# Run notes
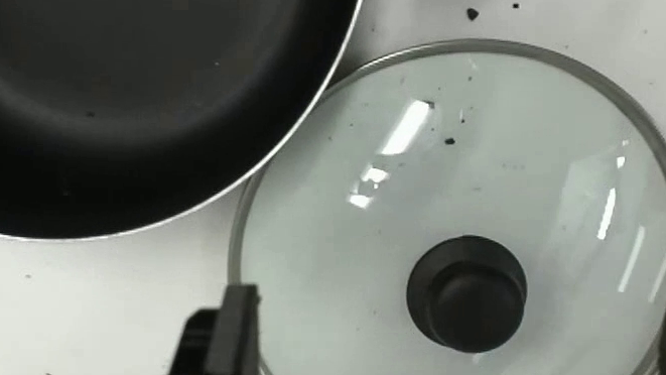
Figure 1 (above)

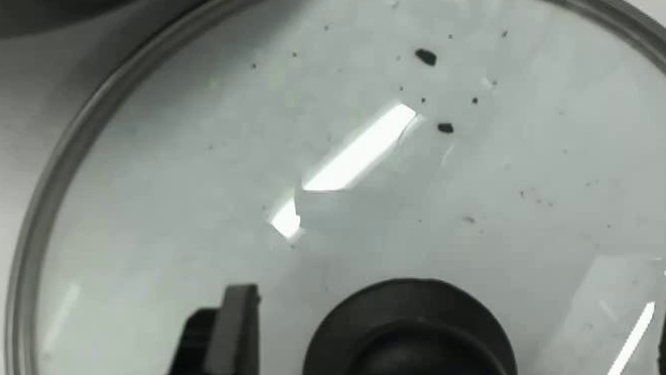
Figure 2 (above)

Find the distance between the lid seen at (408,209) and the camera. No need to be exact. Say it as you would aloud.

Two hundred forty-two millimetres

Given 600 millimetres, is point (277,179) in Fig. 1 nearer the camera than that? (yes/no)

Yes

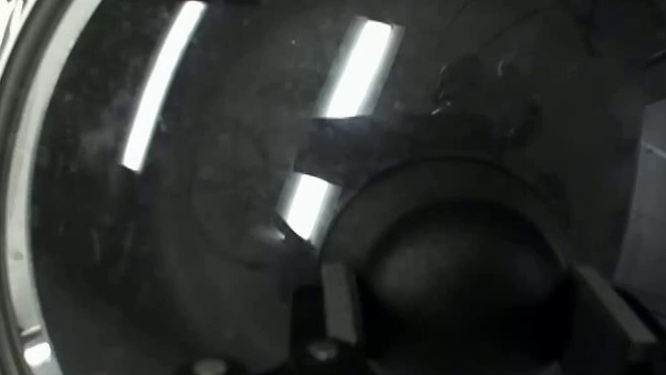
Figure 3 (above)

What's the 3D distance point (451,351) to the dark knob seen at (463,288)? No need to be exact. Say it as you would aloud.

Fifteen millimetres

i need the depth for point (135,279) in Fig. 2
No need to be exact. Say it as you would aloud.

Two hundred forty-five millimetres

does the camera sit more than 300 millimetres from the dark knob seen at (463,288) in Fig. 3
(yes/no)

No

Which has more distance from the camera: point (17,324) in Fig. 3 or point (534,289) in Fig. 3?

Point (17,324) in Fig. 3

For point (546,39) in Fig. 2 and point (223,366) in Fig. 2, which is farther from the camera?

Point (546,39) in Fig. 2

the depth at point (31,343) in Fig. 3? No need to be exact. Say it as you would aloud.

Two hundred nine millimetres

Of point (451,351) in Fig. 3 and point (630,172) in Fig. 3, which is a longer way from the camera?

Point (630,172) in Fig. 3

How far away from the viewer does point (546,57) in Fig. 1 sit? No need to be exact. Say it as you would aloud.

Three hundred eighty-six millimetres

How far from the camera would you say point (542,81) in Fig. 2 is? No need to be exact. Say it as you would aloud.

Two hundred thirty-nine millimetres

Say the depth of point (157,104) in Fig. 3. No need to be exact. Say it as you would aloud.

Two hundred nineteen millimetres

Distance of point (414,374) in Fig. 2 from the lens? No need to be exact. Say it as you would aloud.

Two hundred millimetres

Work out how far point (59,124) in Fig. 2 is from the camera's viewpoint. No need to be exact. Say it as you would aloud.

Two hundred forty-one millimetres

